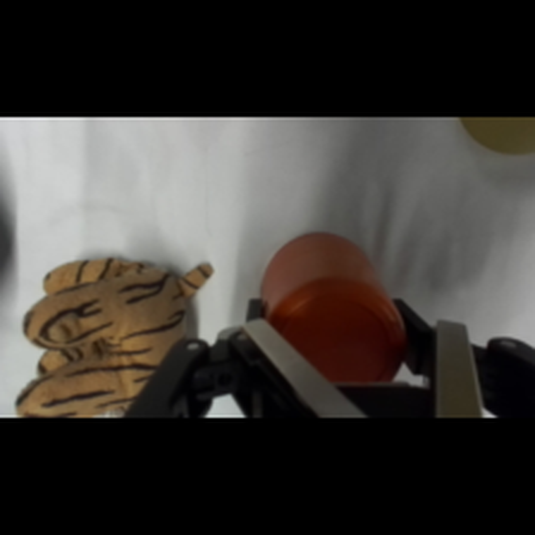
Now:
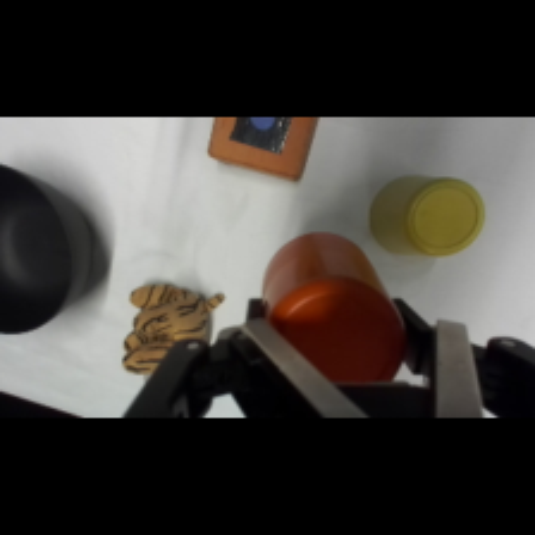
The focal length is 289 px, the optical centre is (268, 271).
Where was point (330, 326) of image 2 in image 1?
moved
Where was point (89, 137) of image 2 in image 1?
out of view
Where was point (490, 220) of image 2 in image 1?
out of view
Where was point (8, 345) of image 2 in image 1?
out of view
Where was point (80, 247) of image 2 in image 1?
out of view
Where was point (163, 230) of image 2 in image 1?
[94, 164]
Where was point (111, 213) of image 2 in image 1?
[0, 146]
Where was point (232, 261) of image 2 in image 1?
[219, 204]
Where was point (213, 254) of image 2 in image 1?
[185, 196]
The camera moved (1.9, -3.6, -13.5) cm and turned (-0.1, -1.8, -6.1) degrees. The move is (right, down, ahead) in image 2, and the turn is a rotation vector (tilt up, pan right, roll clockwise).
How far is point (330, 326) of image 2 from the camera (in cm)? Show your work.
Same point in image 1: it moved, so can't triangulate
Depth ~ 12.1 cm
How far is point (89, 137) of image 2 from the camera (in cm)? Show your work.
Same point in image 1: out of view, so can't triangulate
Depth ~ 31.9 cm
